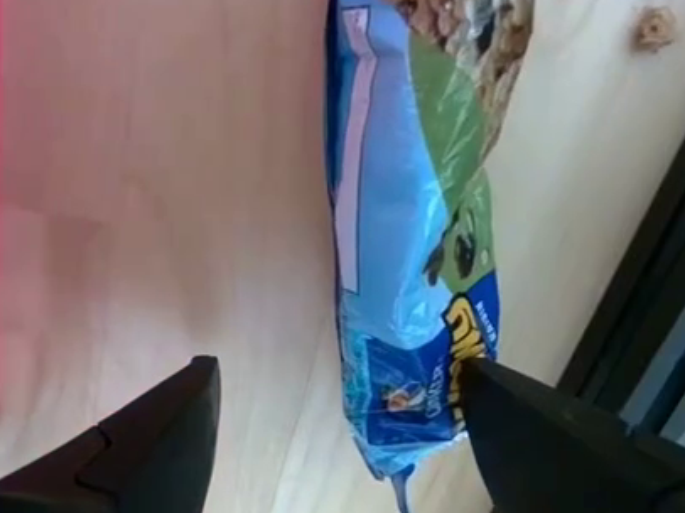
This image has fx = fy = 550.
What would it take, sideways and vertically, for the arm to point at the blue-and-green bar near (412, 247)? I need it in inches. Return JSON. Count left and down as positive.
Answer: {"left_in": -0.4, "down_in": -1.2}
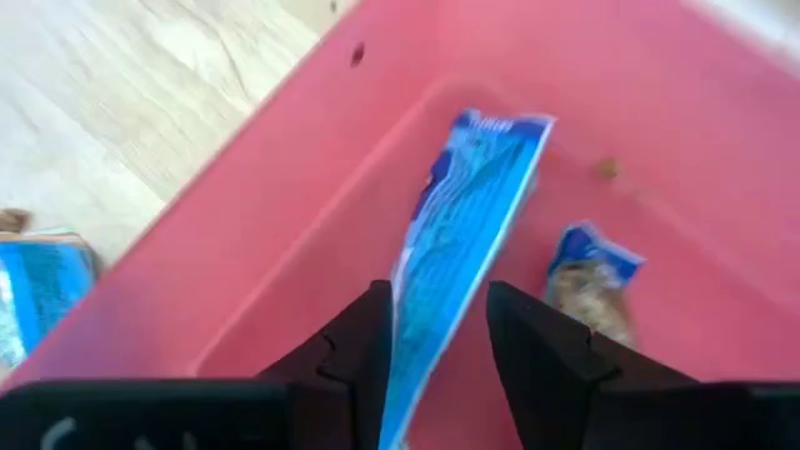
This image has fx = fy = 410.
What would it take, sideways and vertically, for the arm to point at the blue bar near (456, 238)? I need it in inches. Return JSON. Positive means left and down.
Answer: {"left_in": -0.2, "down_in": -0.4}
